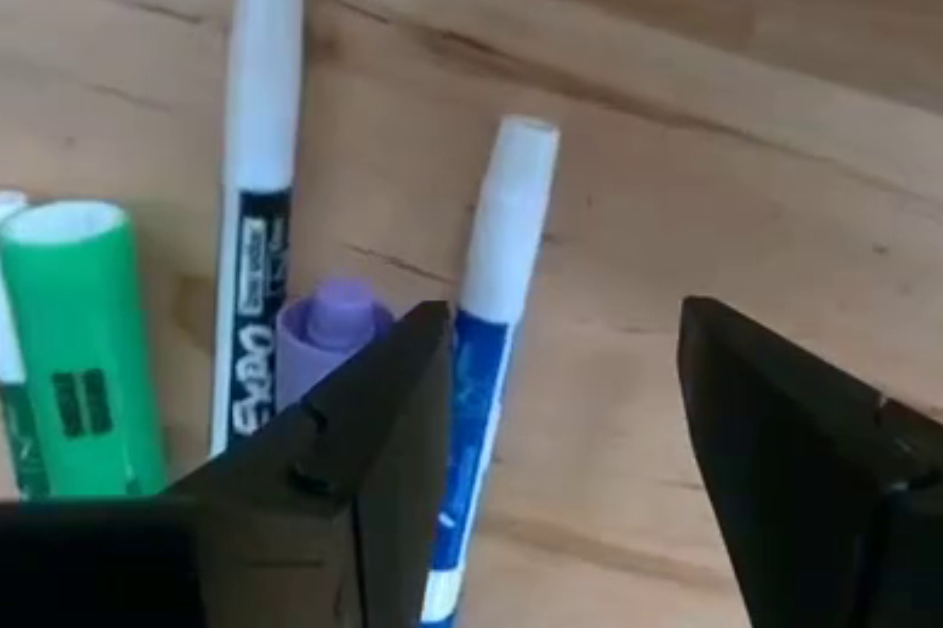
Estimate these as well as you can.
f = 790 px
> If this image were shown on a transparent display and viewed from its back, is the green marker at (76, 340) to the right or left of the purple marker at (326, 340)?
Right.
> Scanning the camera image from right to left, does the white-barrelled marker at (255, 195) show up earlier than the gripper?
No.
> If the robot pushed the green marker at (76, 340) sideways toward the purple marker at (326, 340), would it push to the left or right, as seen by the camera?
Right.
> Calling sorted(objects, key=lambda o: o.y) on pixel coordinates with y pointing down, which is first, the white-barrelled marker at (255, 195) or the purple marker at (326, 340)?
The white-barrelled marker.
